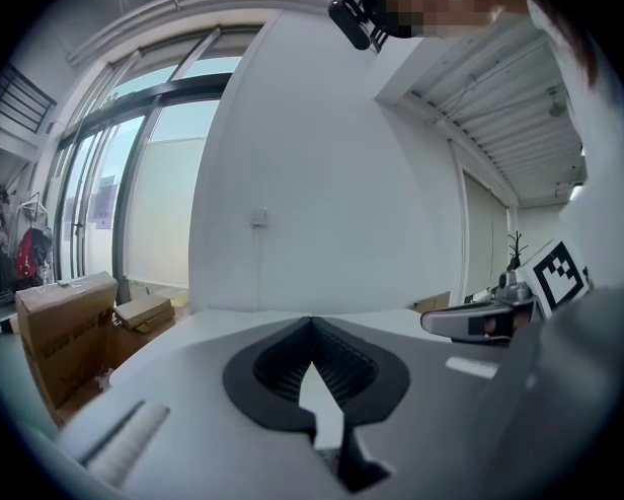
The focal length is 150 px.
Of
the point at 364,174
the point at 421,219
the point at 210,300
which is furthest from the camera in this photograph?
the point at 421,219

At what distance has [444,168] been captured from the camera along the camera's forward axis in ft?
3.674

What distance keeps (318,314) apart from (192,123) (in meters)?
1.942

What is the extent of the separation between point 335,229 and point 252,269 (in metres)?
0.514

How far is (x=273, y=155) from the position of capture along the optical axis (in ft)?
2.590

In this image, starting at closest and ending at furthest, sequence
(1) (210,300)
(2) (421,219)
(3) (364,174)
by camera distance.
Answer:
(1) (210,300)
(3) (364,174)
(2) (421,219)

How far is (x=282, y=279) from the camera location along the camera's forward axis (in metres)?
0.819

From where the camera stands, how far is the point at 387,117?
96.0cm

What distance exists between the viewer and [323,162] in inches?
33.56

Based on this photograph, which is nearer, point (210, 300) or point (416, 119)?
point (210, 300)

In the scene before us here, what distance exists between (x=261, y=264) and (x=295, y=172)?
550 mm

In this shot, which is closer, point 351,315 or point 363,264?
point 351,315

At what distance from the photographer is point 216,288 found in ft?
2.431

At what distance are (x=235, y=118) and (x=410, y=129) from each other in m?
1.451

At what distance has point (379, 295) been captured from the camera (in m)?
0.946

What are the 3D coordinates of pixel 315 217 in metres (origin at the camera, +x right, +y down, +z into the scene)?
(0.020, -0.184, 0.850)

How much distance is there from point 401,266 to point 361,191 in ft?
1.935

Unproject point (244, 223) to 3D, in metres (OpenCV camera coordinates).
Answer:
(-0.361, -0.140, 0.773)

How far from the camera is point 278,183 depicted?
80.3 cm

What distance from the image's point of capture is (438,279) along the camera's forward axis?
108.2 cm

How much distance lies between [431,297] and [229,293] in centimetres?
144.6

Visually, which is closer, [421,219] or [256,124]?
[256,124]

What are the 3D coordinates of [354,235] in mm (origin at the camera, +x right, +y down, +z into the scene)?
(254, -85, 899)
